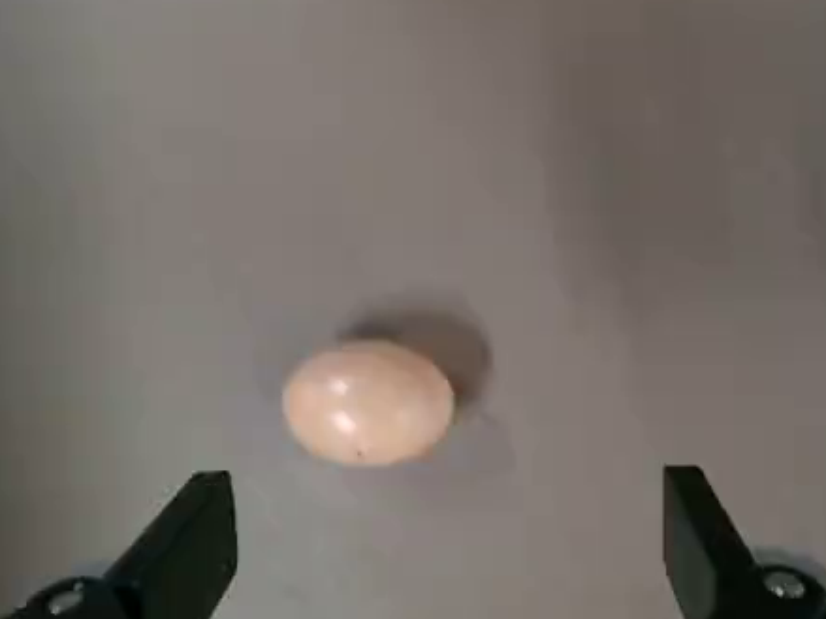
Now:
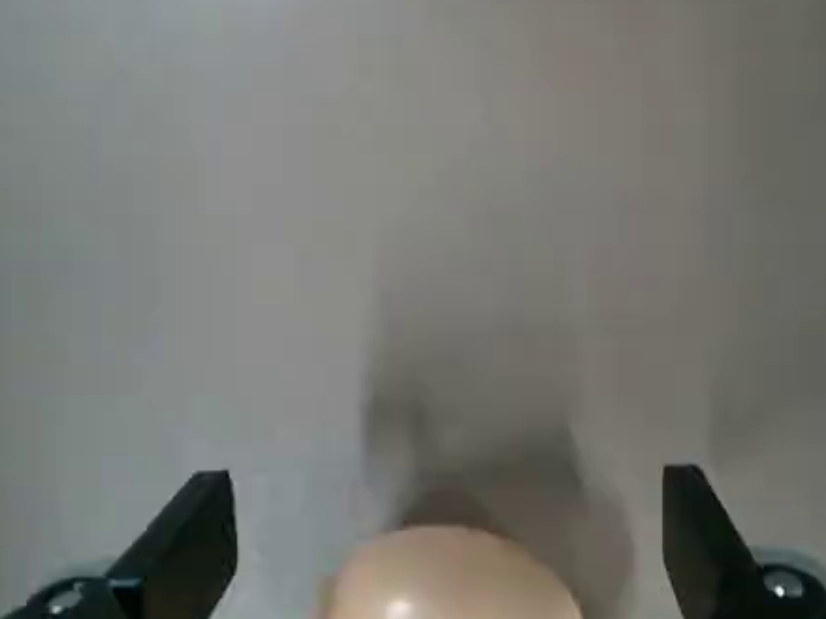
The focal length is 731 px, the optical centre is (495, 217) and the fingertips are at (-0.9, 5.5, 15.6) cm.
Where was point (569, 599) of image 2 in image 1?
[441, 375]
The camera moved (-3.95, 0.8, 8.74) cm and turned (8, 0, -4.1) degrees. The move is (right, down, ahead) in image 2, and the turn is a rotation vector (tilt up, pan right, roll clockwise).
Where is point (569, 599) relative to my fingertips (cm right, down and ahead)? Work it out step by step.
Match in image 1: (441, 375)
Lens distortion: small
Without the rotation = (441, 375) rotated by (-8, 0, 4.1) degrees = (423, 481)
Parallax in x = 423 - 569 = -146 px
Pixels from centre = 423 - 495 = -72 px
Depth = (focal length × move right - pixels from centre × move ahead) / parallax = (731 × (-3.95) - (-72) × 8.74) / (-146) = (-2887.45 - (-629.28)) / (-146) = -2258.17 / (-146) = 15.5 cm
Right of the camera = (x - centre x) × depth / focal length = (569 - 495) × 15.5 / 731 = 1.6 cm
Down from the camera = (y - centre y) × depth / focal length = (599 - 217) × 15.5 / 731 = 8.1 cm
Offset = (right, down, depth) - fingertips = (1.6, 8.1, 15.5) - (-0.9, 5.5, 15.6) = (2.5, 2.6, -0.1) cm
Between the fingers? no
